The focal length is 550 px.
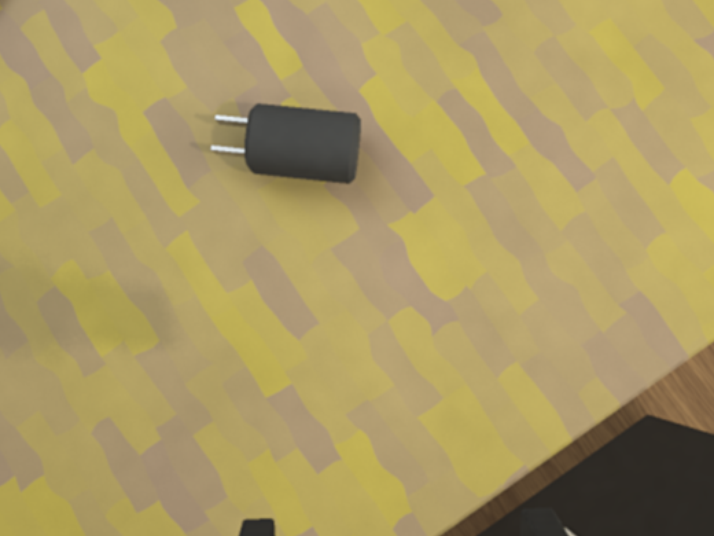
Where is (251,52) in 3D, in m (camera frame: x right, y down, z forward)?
(-0.046, -0.094, 0.245)

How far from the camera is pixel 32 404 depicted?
0.754 ft

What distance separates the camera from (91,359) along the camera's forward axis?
9.10 inches

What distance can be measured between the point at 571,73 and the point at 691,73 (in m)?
0.050

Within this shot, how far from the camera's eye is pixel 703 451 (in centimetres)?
81.0

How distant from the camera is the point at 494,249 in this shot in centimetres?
23.2

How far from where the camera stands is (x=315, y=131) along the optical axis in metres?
0.215

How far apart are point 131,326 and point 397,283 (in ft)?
0.375

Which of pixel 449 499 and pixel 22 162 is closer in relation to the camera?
pixel 449 499

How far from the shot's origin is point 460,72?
241 mm

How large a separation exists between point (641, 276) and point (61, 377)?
0.247 meters

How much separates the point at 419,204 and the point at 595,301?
8.3 cm

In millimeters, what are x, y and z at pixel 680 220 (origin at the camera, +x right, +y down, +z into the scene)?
(135, -20, 232)

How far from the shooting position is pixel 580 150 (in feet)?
0.775

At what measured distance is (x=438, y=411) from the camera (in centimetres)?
22.5
